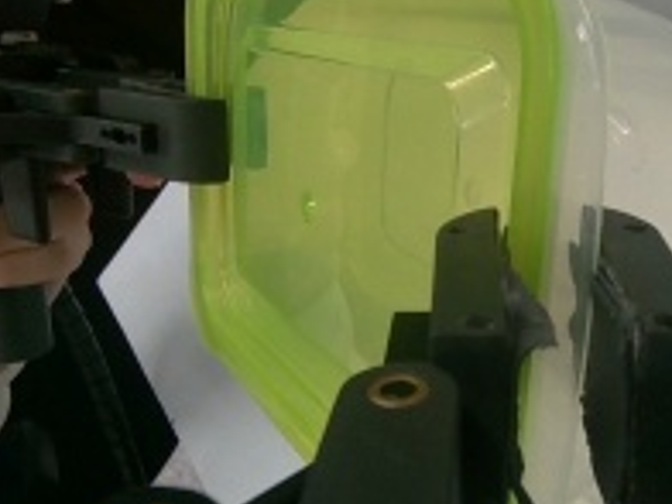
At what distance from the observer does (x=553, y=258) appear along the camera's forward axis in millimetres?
89

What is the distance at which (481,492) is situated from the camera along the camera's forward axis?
0.246 ft

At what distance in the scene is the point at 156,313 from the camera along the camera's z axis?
0.46 meters

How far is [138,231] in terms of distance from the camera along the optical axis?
0.55 metres

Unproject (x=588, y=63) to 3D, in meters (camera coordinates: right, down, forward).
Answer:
(0.030, -0.022, 0.084)

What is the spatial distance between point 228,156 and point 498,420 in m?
0.17

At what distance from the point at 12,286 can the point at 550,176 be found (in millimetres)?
241

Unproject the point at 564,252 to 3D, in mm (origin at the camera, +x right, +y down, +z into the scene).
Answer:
(28, 0, 88)

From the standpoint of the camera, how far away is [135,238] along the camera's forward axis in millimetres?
549

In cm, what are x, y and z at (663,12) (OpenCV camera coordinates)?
(12.1, -8.9, 25.7)

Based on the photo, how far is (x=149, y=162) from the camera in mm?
227

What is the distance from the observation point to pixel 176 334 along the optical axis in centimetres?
43.3

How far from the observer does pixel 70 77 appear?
26.1 centimetres

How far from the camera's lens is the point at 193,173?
0.730ft
